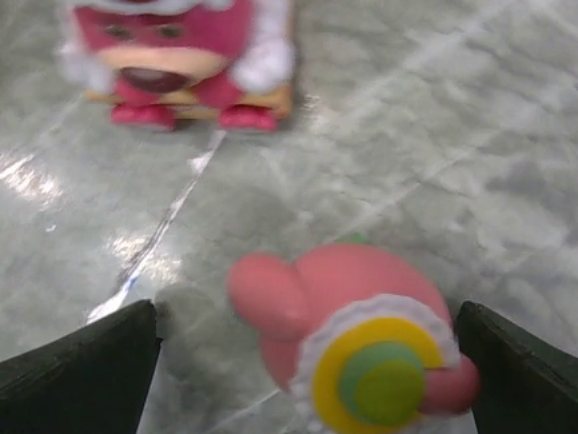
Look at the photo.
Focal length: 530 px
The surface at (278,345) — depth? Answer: Around 10.7 cm
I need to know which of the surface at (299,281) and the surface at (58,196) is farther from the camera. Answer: The surface at (58,196)
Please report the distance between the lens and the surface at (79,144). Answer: Around 15.5 cm
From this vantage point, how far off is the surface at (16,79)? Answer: Around 15.6 cm
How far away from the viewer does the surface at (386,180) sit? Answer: Around 14.8 cm
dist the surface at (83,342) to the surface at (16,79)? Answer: Around 8.7 cm
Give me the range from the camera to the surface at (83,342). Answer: Around 11.1 cm
